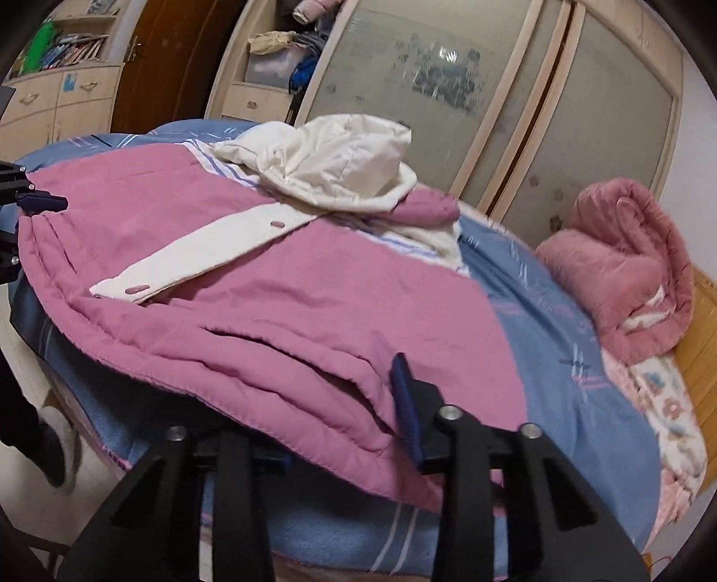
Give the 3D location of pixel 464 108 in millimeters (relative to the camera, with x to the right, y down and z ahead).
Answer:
(461, -774, 906)

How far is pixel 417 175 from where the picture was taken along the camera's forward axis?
110.5cm

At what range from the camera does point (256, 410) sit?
78 mm

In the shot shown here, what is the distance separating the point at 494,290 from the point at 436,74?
103.9cm

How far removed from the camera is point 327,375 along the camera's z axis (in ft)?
0.359

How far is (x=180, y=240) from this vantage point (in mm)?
176

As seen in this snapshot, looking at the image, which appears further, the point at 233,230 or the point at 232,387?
the point at 233,230

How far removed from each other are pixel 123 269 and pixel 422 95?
1.220 meters

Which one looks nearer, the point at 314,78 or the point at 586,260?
the point at 586,260

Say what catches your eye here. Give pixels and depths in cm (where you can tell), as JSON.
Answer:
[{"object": "wardrobe doors", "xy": [448, 81], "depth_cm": 86.1}, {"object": "rolled blanket", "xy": [628, 264]}]

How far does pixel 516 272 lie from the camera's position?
22.61 inches

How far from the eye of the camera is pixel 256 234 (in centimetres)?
22.1

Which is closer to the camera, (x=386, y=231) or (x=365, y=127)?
(x=386, y=231)

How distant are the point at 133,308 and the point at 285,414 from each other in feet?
0.284

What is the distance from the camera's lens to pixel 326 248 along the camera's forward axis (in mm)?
258

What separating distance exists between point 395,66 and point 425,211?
1.001 meters

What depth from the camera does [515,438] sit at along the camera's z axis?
6.9 cm

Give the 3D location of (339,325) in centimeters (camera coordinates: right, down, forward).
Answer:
(-0.9, 2.0, 16.3)
